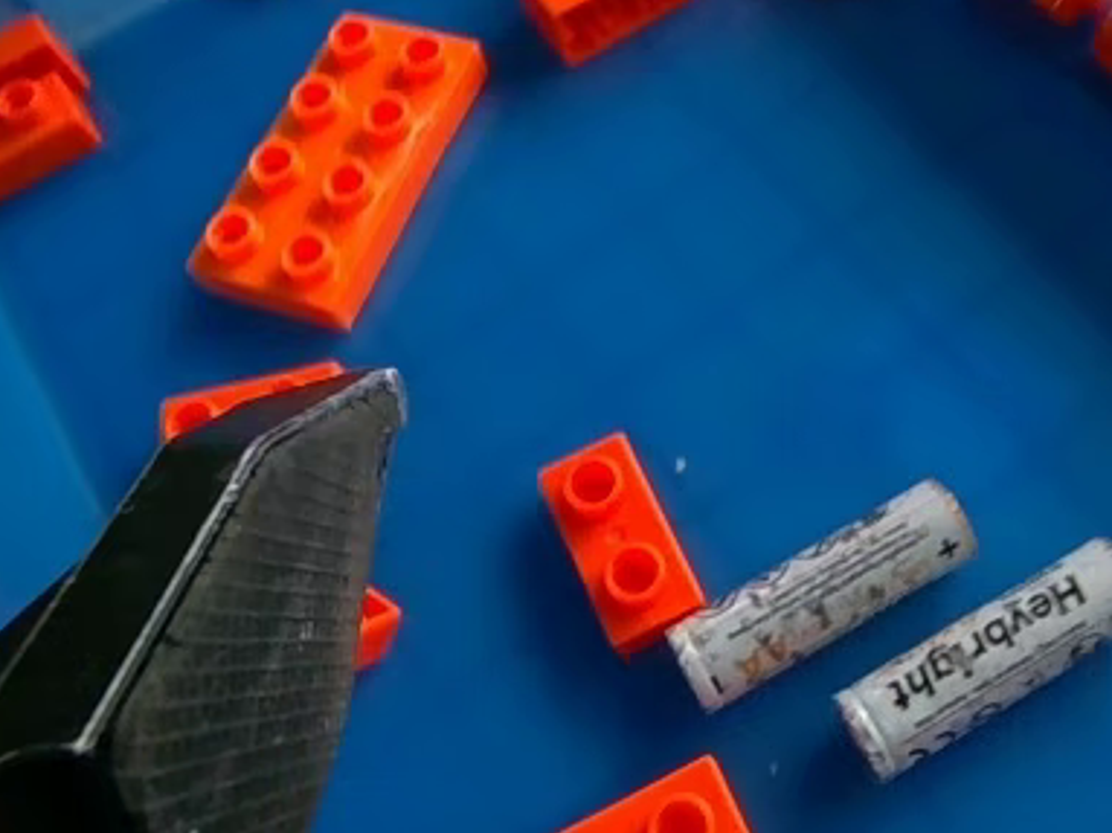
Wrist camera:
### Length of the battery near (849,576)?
45 millimeters.

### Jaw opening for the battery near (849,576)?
13 millimeters.

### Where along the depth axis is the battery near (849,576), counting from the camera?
164 millimeters.

